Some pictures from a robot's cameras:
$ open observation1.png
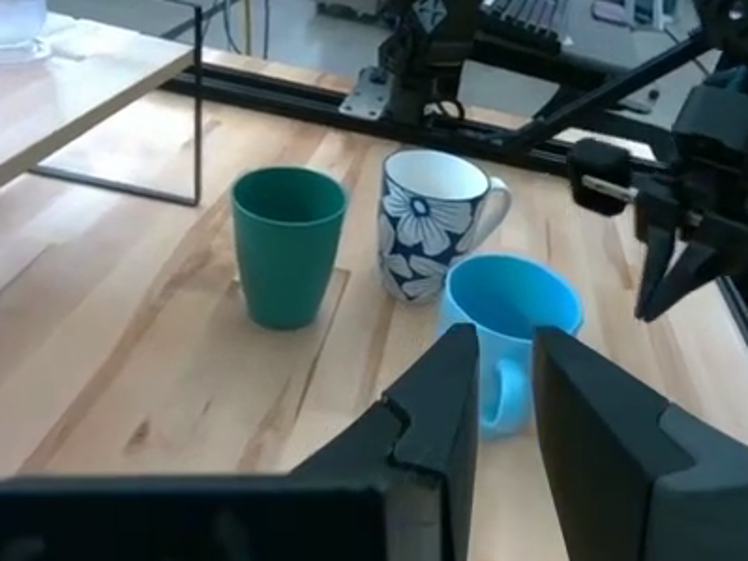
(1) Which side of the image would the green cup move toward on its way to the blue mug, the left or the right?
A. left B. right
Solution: B
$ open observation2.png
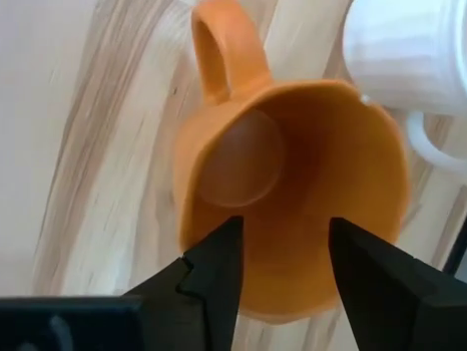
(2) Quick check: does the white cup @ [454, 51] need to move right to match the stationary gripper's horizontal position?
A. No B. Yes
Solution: A
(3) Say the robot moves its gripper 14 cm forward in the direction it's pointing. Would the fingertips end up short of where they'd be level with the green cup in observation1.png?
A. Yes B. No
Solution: A
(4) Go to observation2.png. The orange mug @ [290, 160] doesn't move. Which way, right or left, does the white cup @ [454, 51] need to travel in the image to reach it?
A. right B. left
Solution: B
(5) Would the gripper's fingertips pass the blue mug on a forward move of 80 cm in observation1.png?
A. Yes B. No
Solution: A
